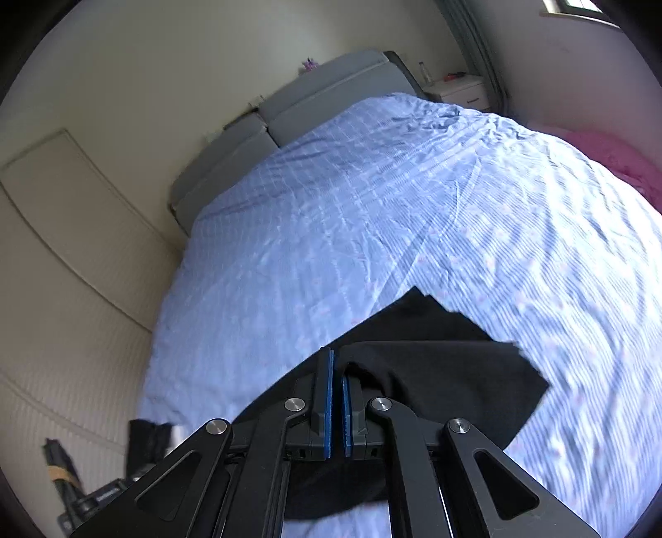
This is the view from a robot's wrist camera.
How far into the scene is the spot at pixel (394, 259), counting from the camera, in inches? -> 18.7
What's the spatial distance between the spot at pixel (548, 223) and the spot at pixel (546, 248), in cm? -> 6.3
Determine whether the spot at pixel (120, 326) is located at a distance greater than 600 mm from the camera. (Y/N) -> Y
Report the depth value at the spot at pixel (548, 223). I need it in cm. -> 32.4
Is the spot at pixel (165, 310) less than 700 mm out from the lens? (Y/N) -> N
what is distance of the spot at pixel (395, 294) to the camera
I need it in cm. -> 42.8
